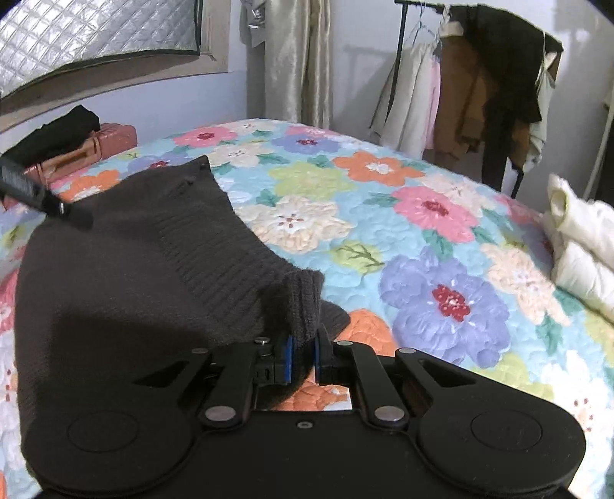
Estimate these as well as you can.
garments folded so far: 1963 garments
1. what is distance between the flowery bedspread at x=422, y=238 and the surface at x=325, y=247
133 mm
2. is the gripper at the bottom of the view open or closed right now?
it looks closed, with its two fingers brought together on a bit of dark fabric.
3. Tell me the distance from the viewpoint to the surface at x=352, y=329.
234 mm
4. From where this photo was taken, how far away is the flowery bedspread at x=422, y=238?
346 mm
5. Which is at a greater distance from the camera, the surface at x=403, y=323 or the surface at x=219, y=71?
The surface at x=219, y=71
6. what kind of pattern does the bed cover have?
big multicoloured flowers on light blue
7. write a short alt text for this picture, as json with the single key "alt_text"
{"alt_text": "a black gripper holding a dark grey garment over a floral bed, with clothes hanging on a rack behind"}
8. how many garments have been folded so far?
1963 garments have been folded so far.
